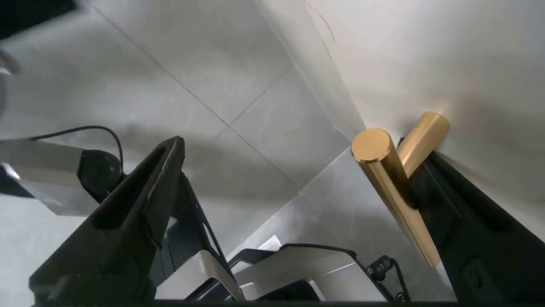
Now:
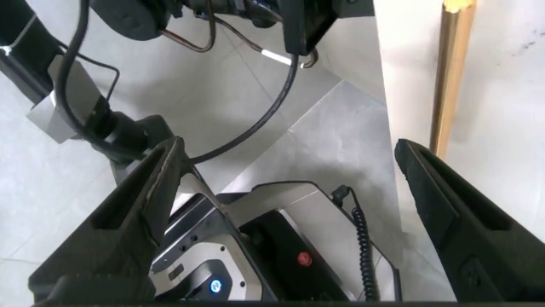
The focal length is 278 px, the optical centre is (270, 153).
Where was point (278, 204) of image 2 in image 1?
[307, 273]
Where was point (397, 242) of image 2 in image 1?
out of view
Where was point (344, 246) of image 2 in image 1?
out of view
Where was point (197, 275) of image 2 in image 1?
out of view
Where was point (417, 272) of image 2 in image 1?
out of view
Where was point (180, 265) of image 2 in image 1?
out of view
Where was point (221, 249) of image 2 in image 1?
out of view
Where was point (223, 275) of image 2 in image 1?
out of view
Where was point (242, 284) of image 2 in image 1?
out of view
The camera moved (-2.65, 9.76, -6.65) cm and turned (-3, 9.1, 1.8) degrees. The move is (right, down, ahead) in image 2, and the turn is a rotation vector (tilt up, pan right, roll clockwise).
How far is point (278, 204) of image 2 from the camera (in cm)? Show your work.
Same point in image 1: (307, 273)
Lens distortion: small
With the camera's turn undone = (307, 273) rotated by (3, -9.1, -1.8) degrees = (266, 255)
Disparity in y = 255 - 204 = 51 px
Pixels from centre = 255 - 153 = 102 px
Depth = (focal length · move down - pixels from centre · move ahead) / disparity = (278 · 9.76 - 102 · (-6.65)) / 51 = (2713.28 - (-678.3)) / 51 = 3391.58 / 51 = 66.5 cm
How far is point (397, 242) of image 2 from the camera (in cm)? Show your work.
Same point in image 1: out of view, so can't triangulate
Estimated depth ≈ 69.7 cm
